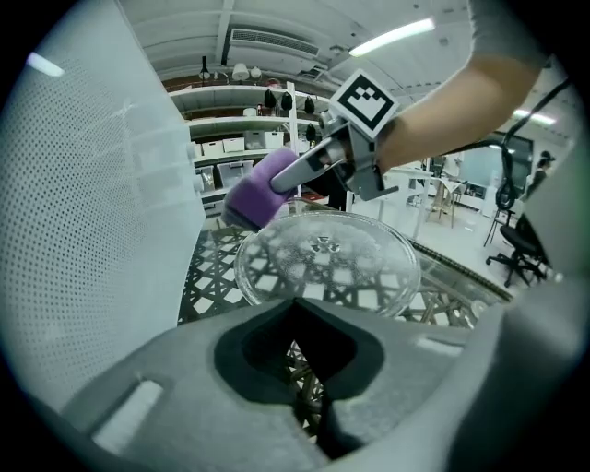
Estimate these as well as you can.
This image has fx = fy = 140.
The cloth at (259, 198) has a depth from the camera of 18 cm.
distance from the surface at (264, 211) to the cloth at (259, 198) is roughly 2 cm
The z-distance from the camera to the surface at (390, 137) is 13 cm.
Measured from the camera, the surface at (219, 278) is 17 cm away.
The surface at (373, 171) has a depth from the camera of 16 cm.
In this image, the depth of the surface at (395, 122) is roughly 12 cm.
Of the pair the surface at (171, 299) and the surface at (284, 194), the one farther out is the surface at (284, 194).
